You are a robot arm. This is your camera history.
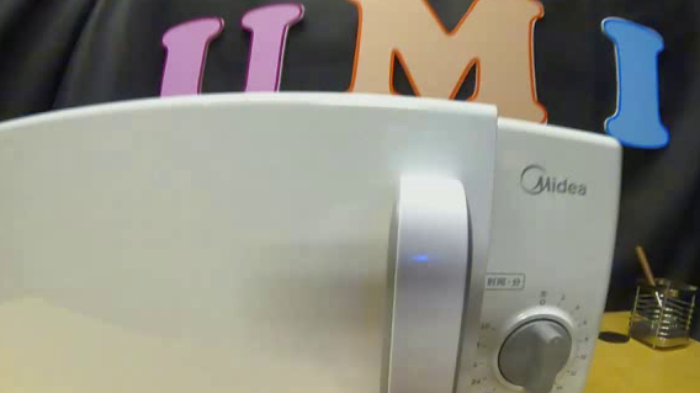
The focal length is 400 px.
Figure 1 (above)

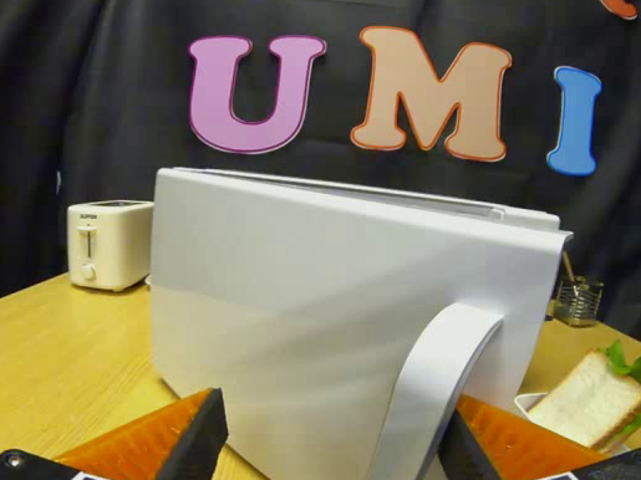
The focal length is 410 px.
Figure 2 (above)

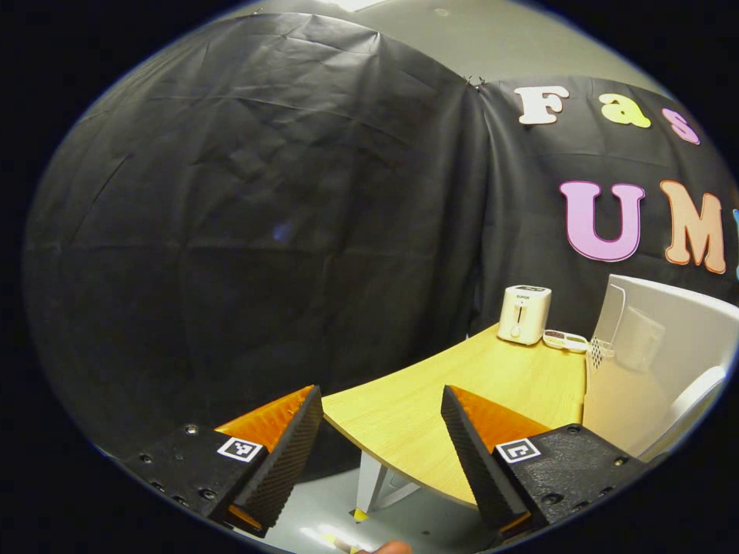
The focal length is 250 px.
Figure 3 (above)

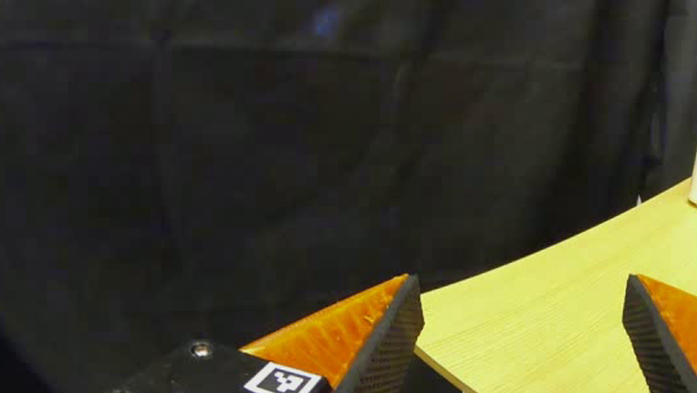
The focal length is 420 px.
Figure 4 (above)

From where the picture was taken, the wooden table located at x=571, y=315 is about 12 inches away.
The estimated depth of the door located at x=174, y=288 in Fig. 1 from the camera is 6 inches.
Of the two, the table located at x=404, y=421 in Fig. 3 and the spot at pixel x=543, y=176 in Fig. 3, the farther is the spot at pixel x=543, y=176 in Fig. 3.
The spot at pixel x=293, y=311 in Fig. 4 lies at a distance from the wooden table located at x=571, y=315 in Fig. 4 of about 15 inches.
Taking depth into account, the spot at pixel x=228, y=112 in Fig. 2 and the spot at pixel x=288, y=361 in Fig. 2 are 28 inches apart.
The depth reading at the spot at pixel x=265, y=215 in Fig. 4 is 21 inches.
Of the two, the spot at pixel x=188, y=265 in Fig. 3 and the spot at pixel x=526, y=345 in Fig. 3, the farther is the spot at pixel x=526, y=345 in Fig. 3.
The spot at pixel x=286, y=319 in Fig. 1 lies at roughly 6 inches from the camera.
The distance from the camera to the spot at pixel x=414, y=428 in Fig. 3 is 10 inches.
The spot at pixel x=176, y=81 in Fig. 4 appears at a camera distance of 17 inches.
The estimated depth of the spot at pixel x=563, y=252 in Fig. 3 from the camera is 25 inches.
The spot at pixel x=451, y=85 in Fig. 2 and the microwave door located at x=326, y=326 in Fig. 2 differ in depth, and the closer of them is the microwave door located at x=326, y=326 in Fig. 2.
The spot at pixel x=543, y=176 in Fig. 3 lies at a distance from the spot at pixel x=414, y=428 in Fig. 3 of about 37 inches.
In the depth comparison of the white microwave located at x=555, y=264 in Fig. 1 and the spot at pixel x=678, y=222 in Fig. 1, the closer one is the white microwave located at x=555, y=264 in Fig. 1.
